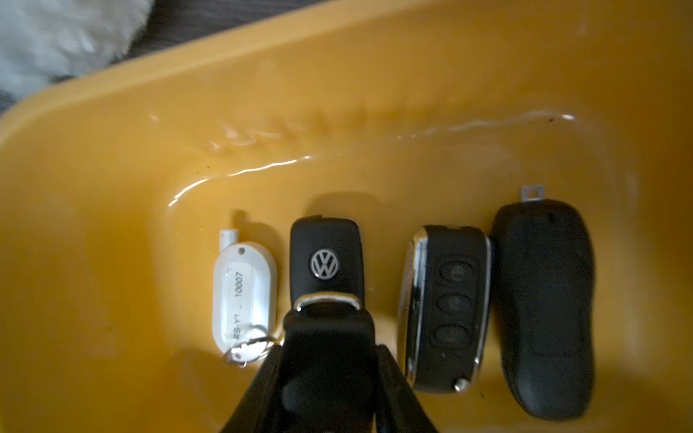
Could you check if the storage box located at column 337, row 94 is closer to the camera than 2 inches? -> No
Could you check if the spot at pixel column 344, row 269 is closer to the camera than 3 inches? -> No
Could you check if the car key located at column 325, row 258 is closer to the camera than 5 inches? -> Yes
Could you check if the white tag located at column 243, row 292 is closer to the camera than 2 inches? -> No
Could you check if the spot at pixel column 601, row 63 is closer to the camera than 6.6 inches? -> Yes
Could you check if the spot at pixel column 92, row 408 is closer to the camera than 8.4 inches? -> Yes
